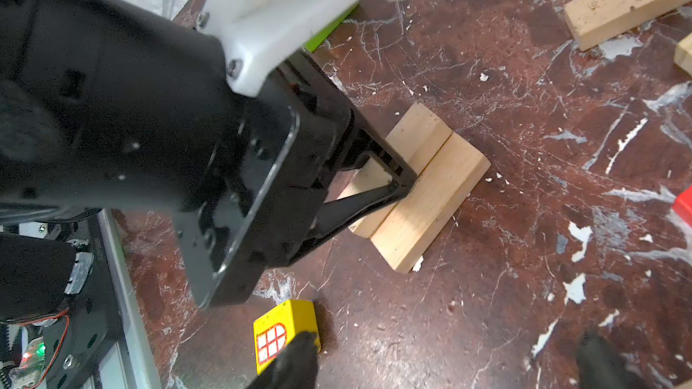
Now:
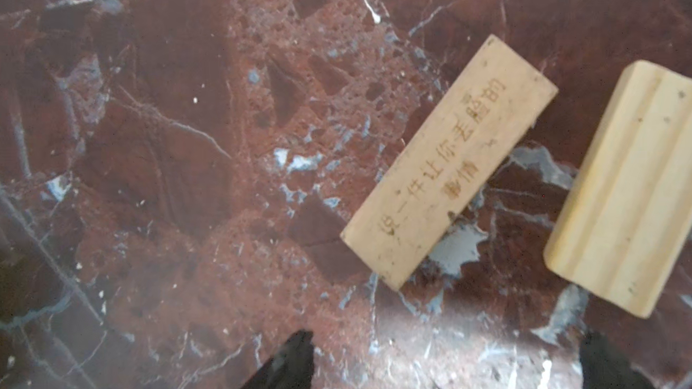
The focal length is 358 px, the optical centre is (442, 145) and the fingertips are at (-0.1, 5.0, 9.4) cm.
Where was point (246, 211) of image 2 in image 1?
[508, 2]
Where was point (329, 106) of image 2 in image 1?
out of view
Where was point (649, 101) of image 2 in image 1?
out of view
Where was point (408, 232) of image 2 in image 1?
[602, 10]
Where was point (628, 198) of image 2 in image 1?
out of view
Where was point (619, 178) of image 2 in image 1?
out of view
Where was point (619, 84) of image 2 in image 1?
out of view
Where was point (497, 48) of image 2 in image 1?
out of view
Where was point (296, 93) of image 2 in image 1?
out of view
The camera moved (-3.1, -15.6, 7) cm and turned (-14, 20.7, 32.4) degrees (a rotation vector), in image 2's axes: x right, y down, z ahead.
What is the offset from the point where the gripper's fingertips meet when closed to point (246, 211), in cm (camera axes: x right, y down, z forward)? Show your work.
In image 1: (508, 2)
Lens distortion: small
Corrected for the turn = (508, 2) rotated by (14, -20.7, -32.4) degrees = (251, -95)
Disparity in y = -95 − 211 = -306 px
Pixels from centre = -95 − 145 = -240 px
Depth = (focal length × move down − pixels from centre × move ahead) / disparity = (358 × (-15.6) − (-240) × 7) / (-306) = (-5584.8 − (-1680)) / (-306) = -3904.8 / (-306) = 12.8 cm
Right of the camera ≈ -7.1 cm
Down from the camera ≈ 2.2 cm
Offset = (right, down, depth) − fingertips = (-7.1, 2.2, 12.8) − (-0.1, 5.0, 9.4) = (-7.0, -2.8, 3.4) cm
If I closed now, would that point be between the fingertips? no
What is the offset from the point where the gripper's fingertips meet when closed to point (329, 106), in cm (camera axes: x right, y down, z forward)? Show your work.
In image 1: out of view, so can't triangulate
Depth by eye ≈ 13.0 cm
Right of the camera = (x − centre x) × depth / focal length = (329 − 442) × 13.0 / 358 = -4.1 cm
Down from the camera = (y − centre y) × depth / focal length = (106 − 145) × 13.0 / 358 = -1.4 cm
Offset = (right, down, depth) − fingertips = (-4.1, -1.4, 13.0) − (-0.1, 5.0, 9.4) = (-4.0, -6.4, 3.6) cm
If I closed now, would that point be between the fingertips? no
